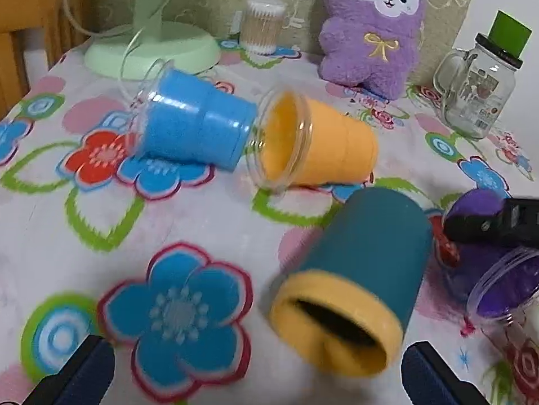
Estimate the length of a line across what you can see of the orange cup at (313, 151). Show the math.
Real span: about 5.9 cm
Opposite edges: (307, 186), (323, 103)
Span in pixels = sqrt((323 - 307)^2 + (186 - 103)^2) = 85 px
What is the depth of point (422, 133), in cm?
37.4
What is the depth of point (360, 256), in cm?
15.8
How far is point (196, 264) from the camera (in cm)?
20.6
